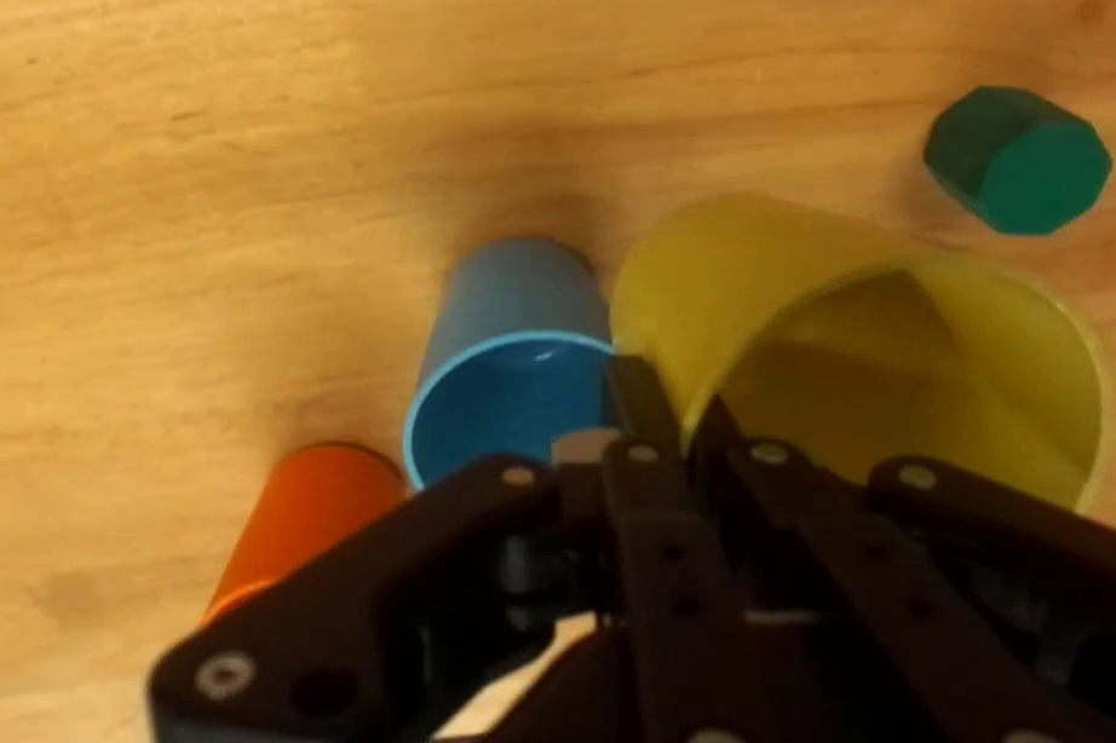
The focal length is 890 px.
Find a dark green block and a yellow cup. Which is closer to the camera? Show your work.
Dark green block: pixel (1019, 160), depth ~ 26.0 cm
Yellow cup: pixel (874, 347), depth ~ 19.4 cm
Compare the depths: 19.4 < 26.0
Closer: yellow cup
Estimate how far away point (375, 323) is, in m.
0.323
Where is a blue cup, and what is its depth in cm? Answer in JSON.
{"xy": [498, 381], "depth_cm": 31.7}
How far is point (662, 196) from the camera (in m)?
0.301
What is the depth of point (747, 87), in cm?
28.3
